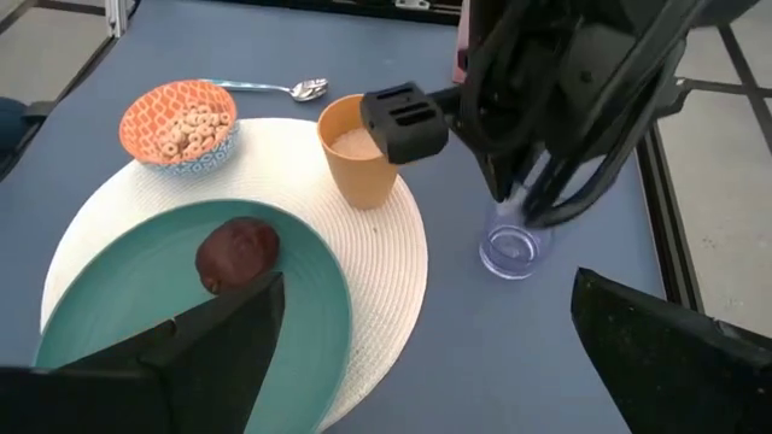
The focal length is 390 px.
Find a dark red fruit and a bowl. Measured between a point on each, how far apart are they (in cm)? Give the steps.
Dark red fruit: pixel (237, 254), depth ≈ 31.7 cm
Bowl: pixel (162, 107), depth ≈ 43.9 cm
Offset across the image ≈ 20.4 cm
Depth offset = 43.9 − 31.7 = 12.2 cm
Straight-line distance = √(offset across the image² + depth offset²) = √(20.4² + 12.2²) = 23.8 cm
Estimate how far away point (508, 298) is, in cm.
37.6
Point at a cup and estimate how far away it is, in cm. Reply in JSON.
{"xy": [363, 175], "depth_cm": 34.7}
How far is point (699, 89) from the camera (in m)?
1.772
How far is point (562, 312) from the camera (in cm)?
36.9
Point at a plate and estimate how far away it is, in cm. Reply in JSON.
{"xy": [135, 287], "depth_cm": 36.2}
